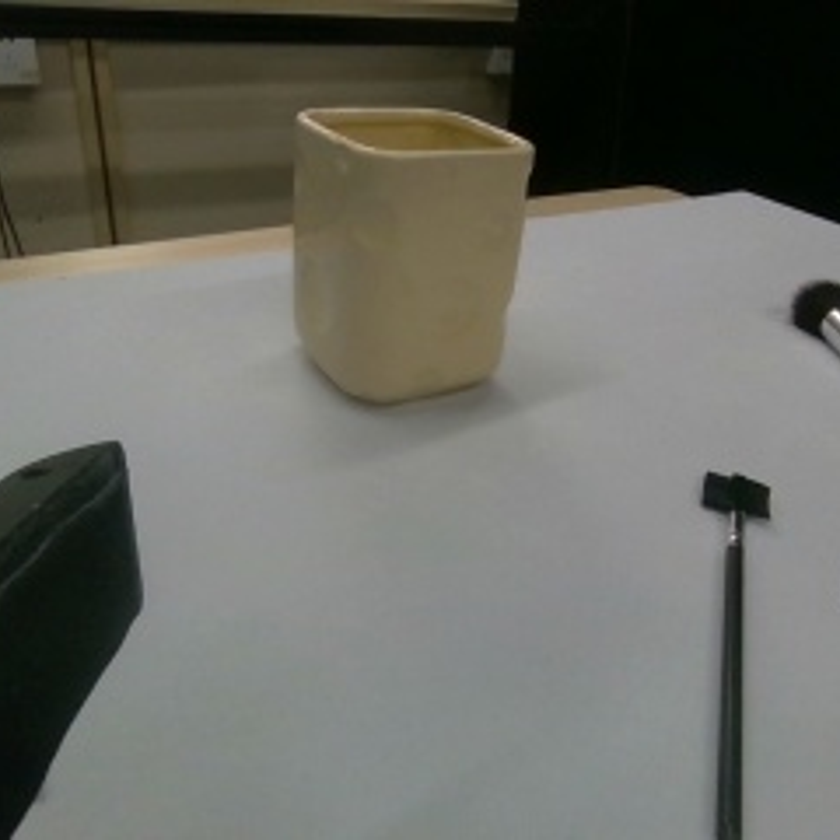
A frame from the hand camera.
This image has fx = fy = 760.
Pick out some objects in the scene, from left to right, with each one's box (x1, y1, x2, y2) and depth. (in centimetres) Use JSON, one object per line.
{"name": "beige ceramic cup", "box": [294, 108, 532, 402], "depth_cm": 28.3}
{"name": "black makeup brush", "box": [700, 472, 770, 840], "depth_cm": 29.1}

